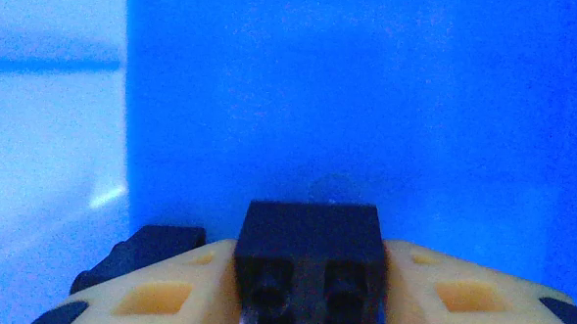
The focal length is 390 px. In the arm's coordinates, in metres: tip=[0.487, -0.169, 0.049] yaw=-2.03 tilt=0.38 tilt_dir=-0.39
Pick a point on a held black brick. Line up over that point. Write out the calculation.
Held black brick: pixel (309, 237)
Going straight down, the gripper lands at: (311, 261)
Gap right in the picture ≈ 0.000 m
Gap up in the picture ≈ 0.011 m
Picture right, in the arm's axes = (cos(yaw), sin(yaw)) = (cos(-2.03), sin(-2.03)) = (-0.443, -0.896)
Picture up, in the arm's axes = (-sin(yaw), cos(yaw)) = (0.896, -0.443)
Move = gap right × picture right + gap up × picture up = 0.000 × (-0.443, -0.896) + 0.011 × (0.896, -0.443) = (0.010, -0.005) m
New position = tip + move = (0.487, -0.169) + (0.010, -0.005) = (0.497, -0.174) m
Distance to move = √(0.010² + (-0.005)²) = 0.011 m
Lined up already (within 0.02 m)? 0.011 < 0.02, so yes
